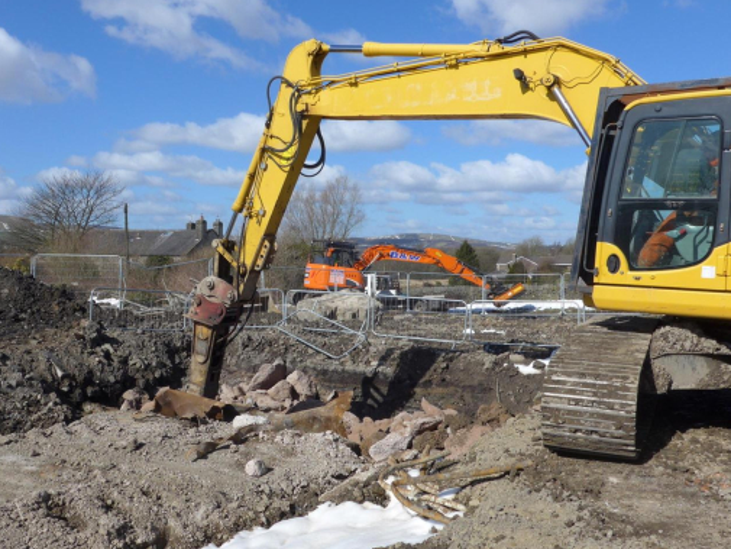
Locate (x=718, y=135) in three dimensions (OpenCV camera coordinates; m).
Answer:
(2.41, -0.95, 5.19)

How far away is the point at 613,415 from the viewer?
5060 mm

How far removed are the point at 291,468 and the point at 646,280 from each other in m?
3.56

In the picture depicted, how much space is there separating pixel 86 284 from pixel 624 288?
17.1 meters

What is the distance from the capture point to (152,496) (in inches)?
242

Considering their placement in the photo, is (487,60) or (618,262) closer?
(618,262)

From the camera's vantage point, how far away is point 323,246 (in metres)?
27.3

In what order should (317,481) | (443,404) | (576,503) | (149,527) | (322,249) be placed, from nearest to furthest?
(576,503)
(149,527)
(317,481)
(443,404)
(322,249)

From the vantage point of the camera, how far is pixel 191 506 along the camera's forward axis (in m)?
6.01

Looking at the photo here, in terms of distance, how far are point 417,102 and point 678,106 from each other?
2793 millimetres

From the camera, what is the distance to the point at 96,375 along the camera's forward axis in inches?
399

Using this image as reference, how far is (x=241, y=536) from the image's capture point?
5.76 metres

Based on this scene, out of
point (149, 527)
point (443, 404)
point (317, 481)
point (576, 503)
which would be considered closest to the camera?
point (576, 503)

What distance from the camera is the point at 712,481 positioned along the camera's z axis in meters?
5.11

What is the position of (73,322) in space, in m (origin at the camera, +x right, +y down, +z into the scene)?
(-5.11, 0.84, 13.02)

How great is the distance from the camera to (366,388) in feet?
37.8

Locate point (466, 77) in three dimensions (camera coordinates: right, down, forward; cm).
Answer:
(96, -187, 717)

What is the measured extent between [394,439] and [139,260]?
32.3 meters

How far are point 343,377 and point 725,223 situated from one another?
7.55 metres

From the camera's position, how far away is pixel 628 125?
549 cm

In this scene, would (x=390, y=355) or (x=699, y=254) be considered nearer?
(x=699, y=254)

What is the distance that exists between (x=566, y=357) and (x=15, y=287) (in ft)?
38.3

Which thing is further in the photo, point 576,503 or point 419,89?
point 419,89
